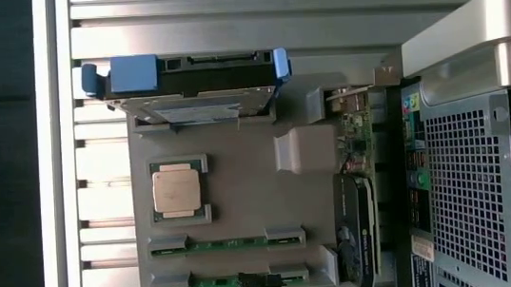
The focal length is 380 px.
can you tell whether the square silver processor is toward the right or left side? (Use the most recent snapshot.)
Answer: Left.
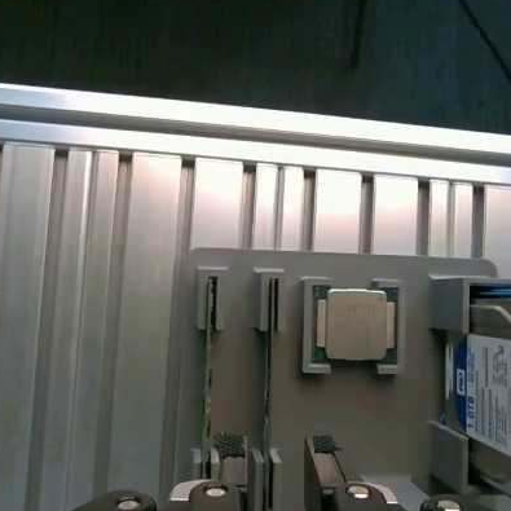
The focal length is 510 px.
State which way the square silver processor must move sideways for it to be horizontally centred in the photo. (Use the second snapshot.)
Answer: Left.
